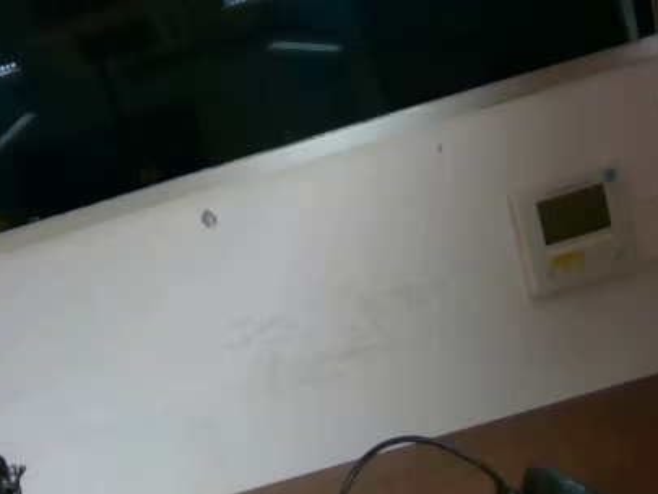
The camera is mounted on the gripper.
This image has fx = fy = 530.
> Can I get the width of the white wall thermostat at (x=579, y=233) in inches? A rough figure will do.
5
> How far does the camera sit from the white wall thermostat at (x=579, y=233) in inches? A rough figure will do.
24
